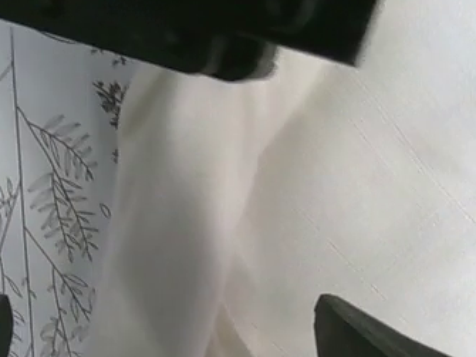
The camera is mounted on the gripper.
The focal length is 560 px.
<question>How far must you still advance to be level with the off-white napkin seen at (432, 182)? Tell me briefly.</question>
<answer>0.047 m in the pointing direction.</answer>
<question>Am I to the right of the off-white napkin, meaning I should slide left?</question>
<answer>nope</answer>
